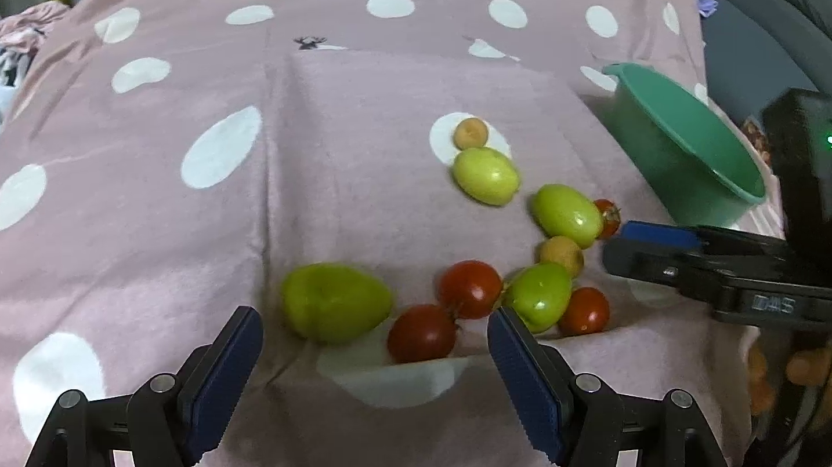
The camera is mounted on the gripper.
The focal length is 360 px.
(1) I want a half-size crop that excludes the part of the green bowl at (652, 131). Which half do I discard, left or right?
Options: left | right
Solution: right
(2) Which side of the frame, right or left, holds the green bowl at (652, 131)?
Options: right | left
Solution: right
